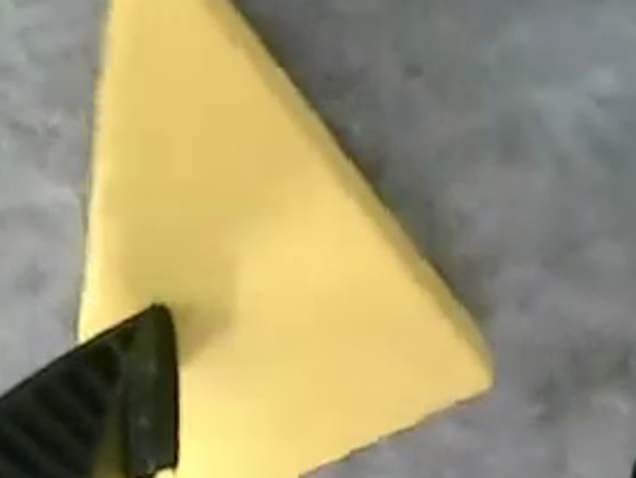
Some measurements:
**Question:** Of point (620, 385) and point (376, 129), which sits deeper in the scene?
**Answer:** It would be point (620, 385).

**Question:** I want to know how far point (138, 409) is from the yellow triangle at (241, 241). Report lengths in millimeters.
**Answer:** 23 millimeters or so.

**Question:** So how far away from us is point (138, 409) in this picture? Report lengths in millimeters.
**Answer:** About 113 millimeters.

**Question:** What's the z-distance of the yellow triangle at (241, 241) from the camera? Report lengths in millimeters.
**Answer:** Roughly 122 millimeters from the viewpoint.

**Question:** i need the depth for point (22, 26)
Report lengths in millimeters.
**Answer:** That's 111 millimeters.

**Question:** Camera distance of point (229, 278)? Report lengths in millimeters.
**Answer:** Its depth is about 125 millimeters.

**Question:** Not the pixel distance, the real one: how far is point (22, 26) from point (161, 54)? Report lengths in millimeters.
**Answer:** Around 16 millimeters.

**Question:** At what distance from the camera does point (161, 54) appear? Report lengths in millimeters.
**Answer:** Estimated at 110 millimeters.

